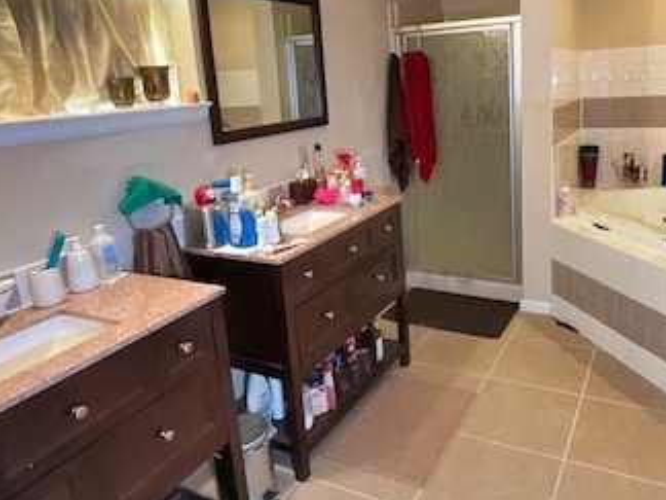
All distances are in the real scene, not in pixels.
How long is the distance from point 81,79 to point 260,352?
1.06 meters

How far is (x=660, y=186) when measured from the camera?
303 centimetres

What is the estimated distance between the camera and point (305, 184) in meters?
2.47

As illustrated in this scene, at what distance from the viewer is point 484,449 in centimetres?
208

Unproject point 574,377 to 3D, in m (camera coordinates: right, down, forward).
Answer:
(1.11, 0.57, 2.41)

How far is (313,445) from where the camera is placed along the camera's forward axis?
85.5 inches

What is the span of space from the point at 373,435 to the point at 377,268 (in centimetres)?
66

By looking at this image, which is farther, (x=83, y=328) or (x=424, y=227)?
(x=424, y=227)

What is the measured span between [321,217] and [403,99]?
3.77 ft

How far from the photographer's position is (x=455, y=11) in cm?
353

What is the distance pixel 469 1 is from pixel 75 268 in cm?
302

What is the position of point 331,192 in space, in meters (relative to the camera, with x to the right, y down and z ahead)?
(0.01, -0.28, 2.51)

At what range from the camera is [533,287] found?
3.01 meters

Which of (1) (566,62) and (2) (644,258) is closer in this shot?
(2) (644,258)

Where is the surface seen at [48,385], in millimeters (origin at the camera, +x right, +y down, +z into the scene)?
(-568, 265, 1255)

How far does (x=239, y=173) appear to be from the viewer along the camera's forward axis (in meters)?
2.24

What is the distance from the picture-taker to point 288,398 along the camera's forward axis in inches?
78.8

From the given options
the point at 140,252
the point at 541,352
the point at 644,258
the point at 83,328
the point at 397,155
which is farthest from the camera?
the point at 397,155

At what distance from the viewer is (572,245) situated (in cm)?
265

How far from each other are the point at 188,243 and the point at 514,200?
6.11 feet

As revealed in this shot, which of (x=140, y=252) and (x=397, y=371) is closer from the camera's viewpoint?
(x=140, y=252)

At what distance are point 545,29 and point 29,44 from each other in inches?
86.5

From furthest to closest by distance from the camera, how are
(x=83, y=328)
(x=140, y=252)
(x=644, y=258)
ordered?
(x=644, y=258) > (x=140, y=252) > (x=83, y=328)
